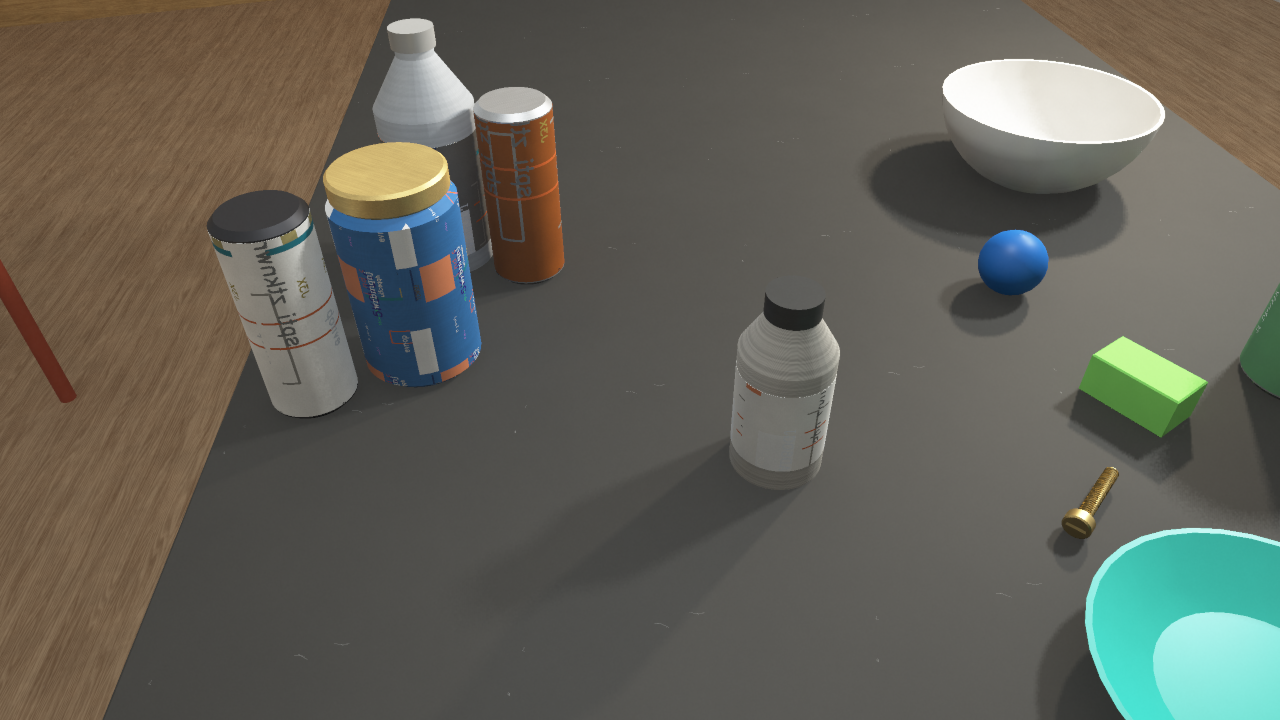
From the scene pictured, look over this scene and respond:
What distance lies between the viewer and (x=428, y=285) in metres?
0.51

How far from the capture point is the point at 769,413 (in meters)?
0.46

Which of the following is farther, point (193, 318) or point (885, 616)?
point (193, 318)

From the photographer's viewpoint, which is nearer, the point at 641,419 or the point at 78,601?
the point at 641,419

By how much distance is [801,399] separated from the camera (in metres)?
0.45

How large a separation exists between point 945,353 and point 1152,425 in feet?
0.42

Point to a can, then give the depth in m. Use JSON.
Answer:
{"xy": [285, 301], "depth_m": 0.483}

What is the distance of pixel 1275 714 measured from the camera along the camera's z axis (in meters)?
0.38

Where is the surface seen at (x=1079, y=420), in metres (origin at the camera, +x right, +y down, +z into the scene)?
(0.268, 0.037, 0.533)

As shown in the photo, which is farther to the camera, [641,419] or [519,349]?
[519,349]

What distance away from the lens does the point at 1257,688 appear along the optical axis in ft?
1.29

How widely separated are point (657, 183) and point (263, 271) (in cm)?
38.9

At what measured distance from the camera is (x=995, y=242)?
2.020ft

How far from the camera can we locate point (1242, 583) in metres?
0.43

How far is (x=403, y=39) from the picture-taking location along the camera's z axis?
1.861 ft

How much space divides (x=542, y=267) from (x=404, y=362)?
142 millimetres

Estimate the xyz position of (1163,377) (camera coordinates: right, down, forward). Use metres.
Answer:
(0.311, 0.010, 0.519)

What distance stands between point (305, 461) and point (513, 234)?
0.697ft
